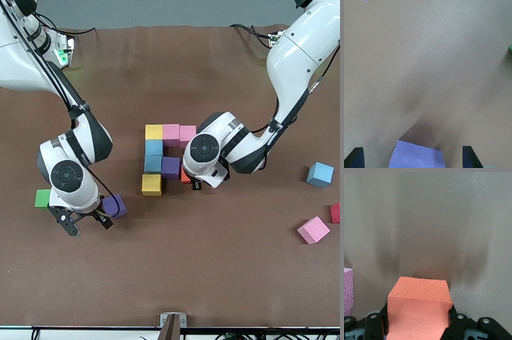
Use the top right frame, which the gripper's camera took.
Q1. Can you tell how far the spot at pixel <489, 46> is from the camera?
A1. Roughly 22.0 centimetres.

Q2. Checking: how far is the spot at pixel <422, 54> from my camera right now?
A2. The spot at pixel <422, 54> sits about 21.7 centimetres away.

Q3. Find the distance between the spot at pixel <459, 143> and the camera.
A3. 22.4 centimetres.

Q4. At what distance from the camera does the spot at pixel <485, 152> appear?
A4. I'd say 22.6 centimetres.

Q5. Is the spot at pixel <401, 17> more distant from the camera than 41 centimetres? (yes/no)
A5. no

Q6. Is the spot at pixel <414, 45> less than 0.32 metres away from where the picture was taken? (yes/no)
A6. yes

